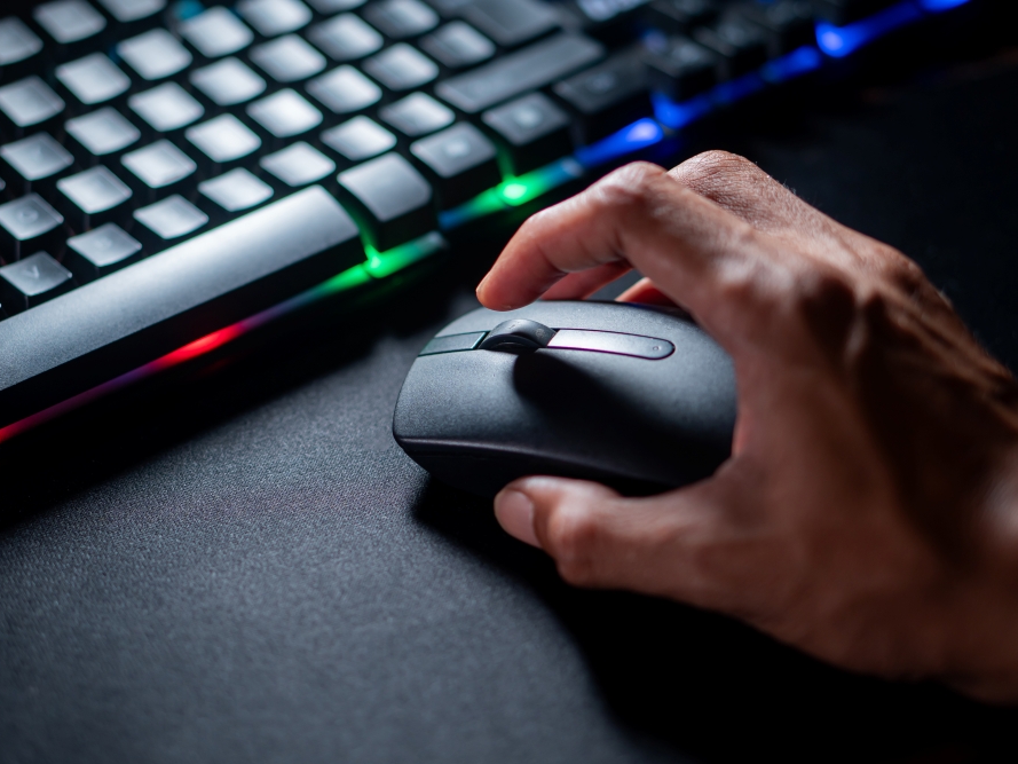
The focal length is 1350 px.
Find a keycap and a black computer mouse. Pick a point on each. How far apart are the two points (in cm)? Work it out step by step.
Keycap: at (156, 310), depth ~ 33.1 cm
Black computer mouse: at (570, 398), depth ~ 30.4 cm
Gap across the image ~ 10.1 cm
Depth gap = 33.1 - 30.4 = 2.7 cm
Straight-line distance = sqrt(gap across the image**2 + depth gap**2) = sqrt(10.1**2 + 2.7**2) = 10.5 cm
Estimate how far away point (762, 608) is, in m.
0.276
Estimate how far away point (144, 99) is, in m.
0.373
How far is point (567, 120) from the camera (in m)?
0.385
